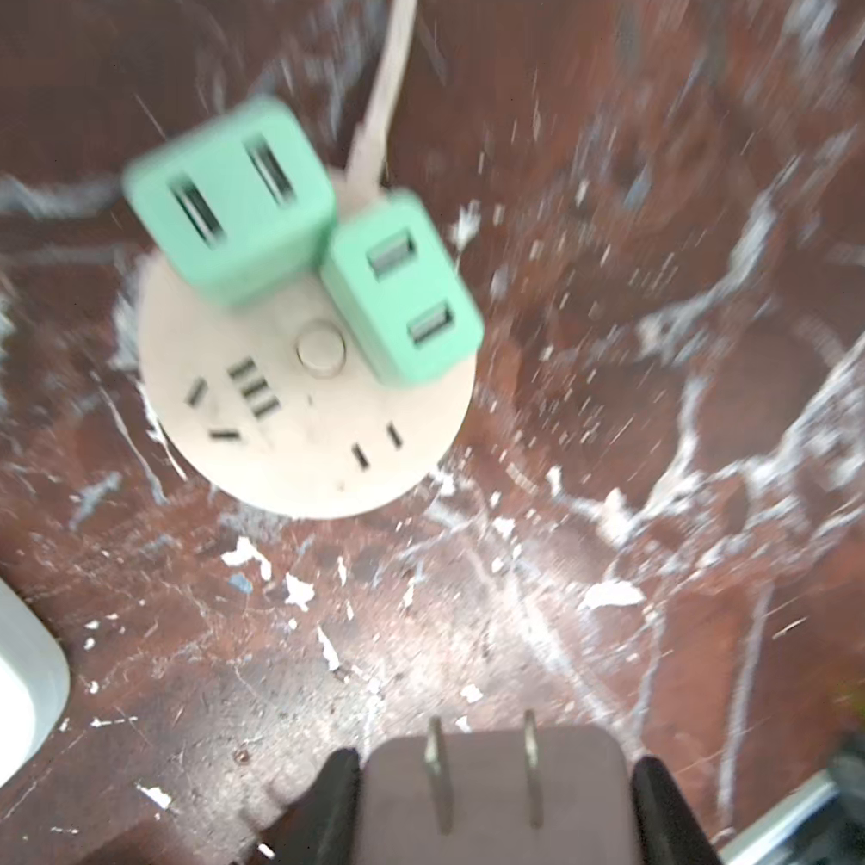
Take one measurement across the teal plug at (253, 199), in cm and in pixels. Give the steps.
True span ≈ 4.0 cm
Opposite edges: (159, 247), (322, 164)
Span in the image = √((322 - 159)² + (247 - 164)²) = 183 px
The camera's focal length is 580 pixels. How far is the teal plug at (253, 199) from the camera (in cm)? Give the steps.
Depth = focal length × true span / span in the image = 580 × 4.0 / 183 = 12.7 cm
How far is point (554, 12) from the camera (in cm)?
22.3
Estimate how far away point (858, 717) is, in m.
0.323
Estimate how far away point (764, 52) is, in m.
0.255
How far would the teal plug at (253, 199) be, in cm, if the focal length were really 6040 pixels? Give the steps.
Depth = focal length × true span / span in the image = 6040 × 4.0 / 183 = 132.0 cm
